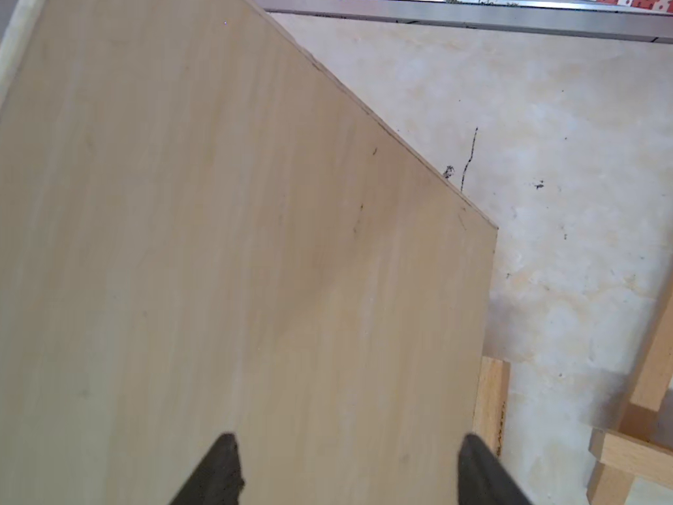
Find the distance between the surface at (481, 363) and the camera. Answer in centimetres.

31.6 centimetres

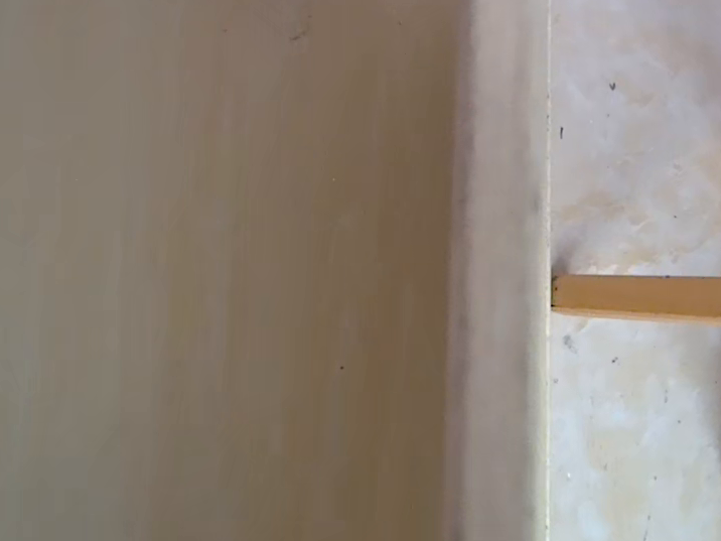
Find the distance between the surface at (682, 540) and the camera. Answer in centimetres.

38.1 centimetres

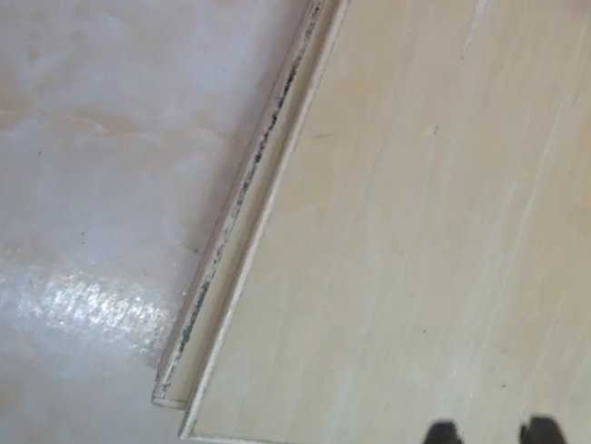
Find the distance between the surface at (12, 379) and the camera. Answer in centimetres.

28.5 centimetres

